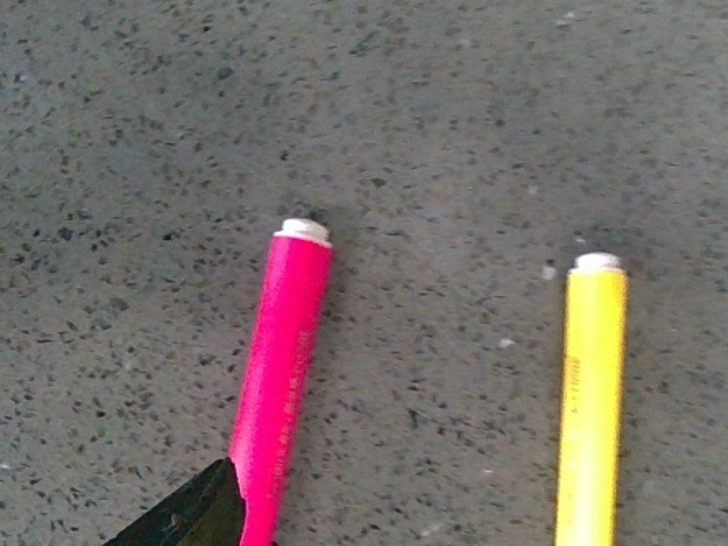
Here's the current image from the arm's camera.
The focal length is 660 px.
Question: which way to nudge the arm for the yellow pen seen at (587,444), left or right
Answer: Confirmed: right.

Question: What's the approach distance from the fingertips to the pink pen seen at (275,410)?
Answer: 6.2 centimetres or so.

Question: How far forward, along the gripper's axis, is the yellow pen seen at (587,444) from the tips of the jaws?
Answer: About 6.3 centimetres.

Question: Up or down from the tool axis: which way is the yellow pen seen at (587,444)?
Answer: You'd move down.

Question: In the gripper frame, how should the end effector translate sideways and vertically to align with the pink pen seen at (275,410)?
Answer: Move 5.3 centimetres to the left and 3.3 centimetres down.

